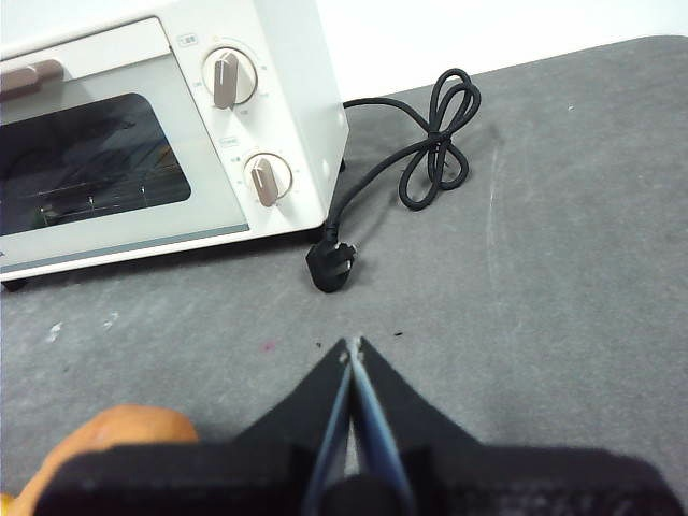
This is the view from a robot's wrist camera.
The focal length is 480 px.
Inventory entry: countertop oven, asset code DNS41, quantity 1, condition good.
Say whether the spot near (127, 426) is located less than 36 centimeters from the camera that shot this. Yes
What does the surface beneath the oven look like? The oven rests on a broad, flat, grey surface.
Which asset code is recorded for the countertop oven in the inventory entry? The recorded asset code is DNS41.
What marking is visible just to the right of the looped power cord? A faint, pale streak
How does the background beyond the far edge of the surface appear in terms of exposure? The background appears very bright and washed out to white.
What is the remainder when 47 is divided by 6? The remainder is 5
